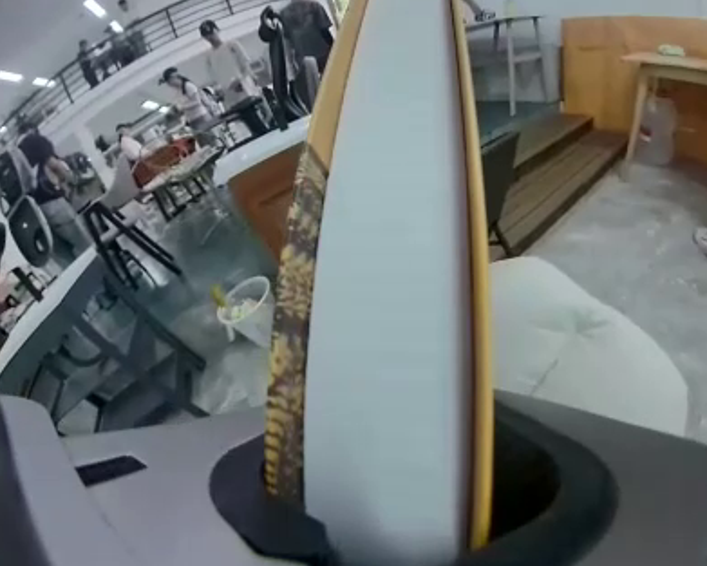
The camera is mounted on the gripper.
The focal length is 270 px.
camera depth of pixel (478,53)	2.1 metres.
camera depth of pixel (525,272)	0.4 metres.
camera depth of pixel (499,337)	0.4 metres.
camera depth of pixel (277,55)	1.4 metres.
